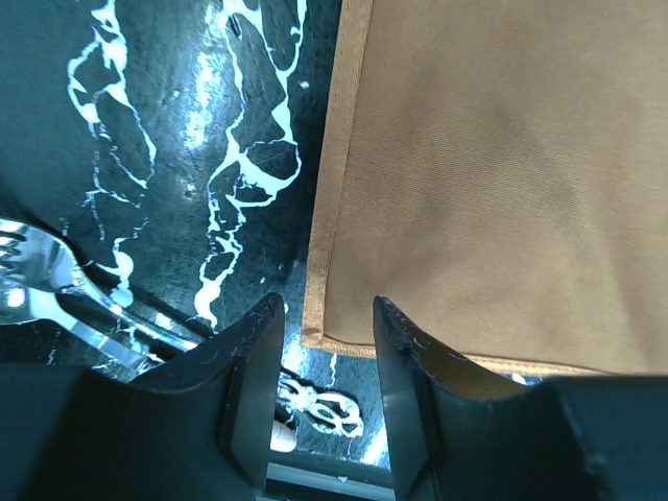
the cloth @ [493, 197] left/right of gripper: Right
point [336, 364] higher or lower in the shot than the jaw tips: Lower
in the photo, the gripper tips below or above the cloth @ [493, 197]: Below
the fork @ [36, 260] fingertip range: 110 mm
